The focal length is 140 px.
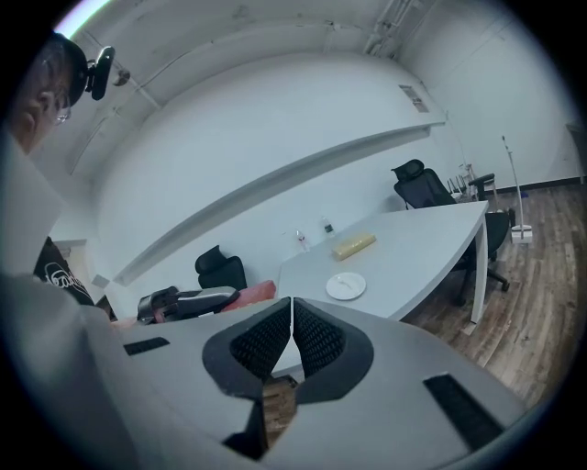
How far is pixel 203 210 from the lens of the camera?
104.0cm

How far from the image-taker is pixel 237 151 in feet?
3.321

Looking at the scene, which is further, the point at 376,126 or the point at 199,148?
the point at 376,126

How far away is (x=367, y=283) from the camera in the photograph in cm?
40.1

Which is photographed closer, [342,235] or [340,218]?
[342,235]

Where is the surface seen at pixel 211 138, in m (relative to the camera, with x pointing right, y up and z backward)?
(-0.729, 0.835, -0.983)

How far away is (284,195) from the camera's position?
1.199 meters

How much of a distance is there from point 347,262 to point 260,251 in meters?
0.794

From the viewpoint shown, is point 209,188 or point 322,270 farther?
point 209,188

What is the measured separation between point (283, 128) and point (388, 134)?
1.213 metres

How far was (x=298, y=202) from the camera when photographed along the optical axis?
1.213 metres

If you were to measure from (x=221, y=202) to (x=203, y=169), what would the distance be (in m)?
0.328

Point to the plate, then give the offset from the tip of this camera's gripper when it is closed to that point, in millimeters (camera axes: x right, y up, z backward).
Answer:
(346, 286), offset (183, -130, -329)

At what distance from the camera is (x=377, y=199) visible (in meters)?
1.287

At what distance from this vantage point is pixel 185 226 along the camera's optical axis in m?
1.096

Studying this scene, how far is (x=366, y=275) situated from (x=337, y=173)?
3.563 ft

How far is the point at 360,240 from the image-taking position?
675mm

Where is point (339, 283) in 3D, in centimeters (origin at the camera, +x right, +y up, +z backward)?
(16.8, -18.6, -48.0)

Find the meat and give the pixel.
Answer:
(257, 292)
